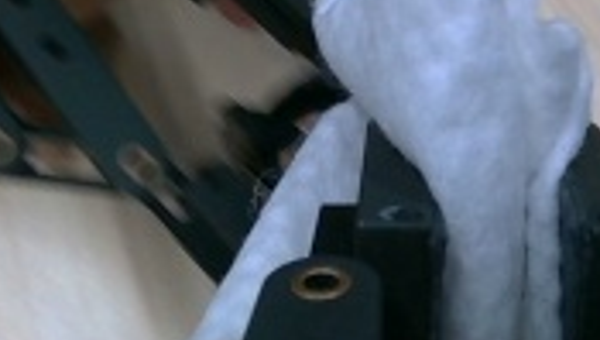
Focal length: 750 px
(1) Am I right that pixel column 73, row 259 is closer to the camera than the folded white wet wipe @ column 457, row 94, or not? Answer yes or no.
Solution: no
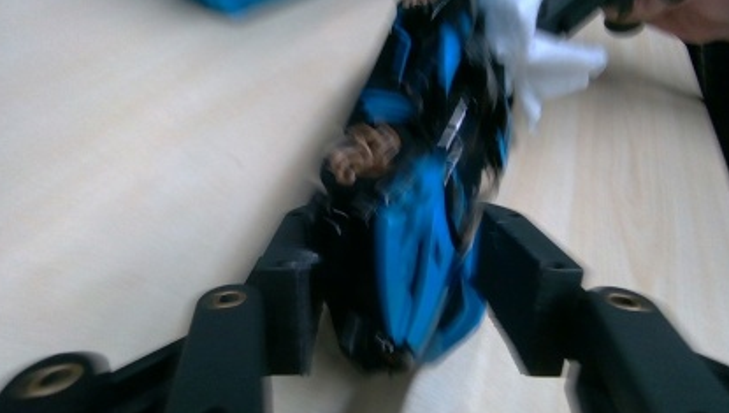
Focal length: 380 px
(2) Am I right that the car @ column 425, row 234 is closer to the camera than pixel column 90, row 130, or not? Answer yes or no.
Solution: yes
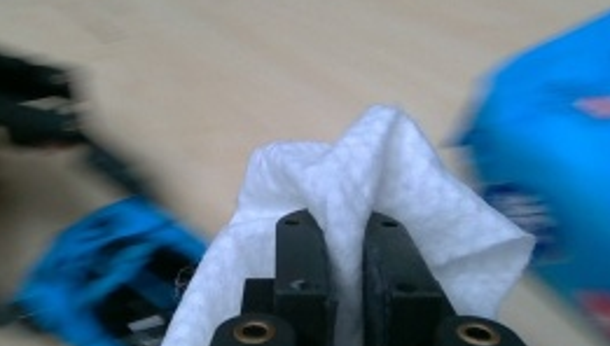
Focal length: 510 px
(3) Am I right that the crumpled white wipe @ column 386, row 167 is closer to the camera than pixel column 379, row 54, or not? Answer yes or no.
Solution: yes
